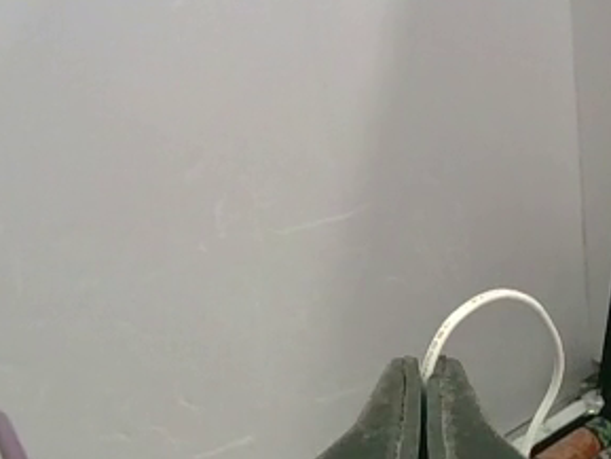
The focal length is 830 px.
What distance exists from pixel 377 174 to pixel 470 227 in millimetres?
137

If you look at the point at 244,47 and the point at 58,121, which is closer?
the point at 58,121

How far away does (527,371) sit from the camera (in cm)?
98.4

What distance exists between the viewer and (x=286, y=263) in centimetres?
77.2

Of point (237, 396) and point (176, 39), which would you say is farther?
point (237, 396)

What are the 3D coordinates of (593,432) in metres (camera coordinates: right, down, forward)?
(0.304, 0.215, 0.839)

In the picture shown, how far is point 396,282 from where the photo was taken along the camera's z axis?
33.04 inches

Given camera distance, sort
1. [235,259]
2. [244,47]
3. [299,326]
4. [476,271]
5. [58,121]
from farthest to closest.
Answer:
1. [476,271]
2. [299,326]
3. [235,259]
4. [244,47]
5. [58,121]

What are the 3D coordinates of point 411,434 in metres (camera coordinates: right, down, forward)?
(0.013, 0.026, 0.104)

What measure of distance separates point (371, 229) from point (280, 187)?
4.31 inches

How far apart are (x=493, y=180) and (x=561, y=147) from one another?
9.7 cm

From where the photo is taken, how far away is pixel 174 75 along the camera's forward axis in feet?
2.215

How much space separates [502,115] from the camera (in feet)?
2.752

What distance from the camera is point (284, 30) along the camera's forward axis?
705mm

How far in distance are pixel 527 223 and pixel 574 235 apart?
0.082m

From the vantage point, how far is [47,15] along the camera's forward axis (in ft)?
2.042

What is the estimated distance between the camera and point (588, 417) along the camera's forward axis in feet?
2.838

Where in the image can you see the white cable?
[531,301]
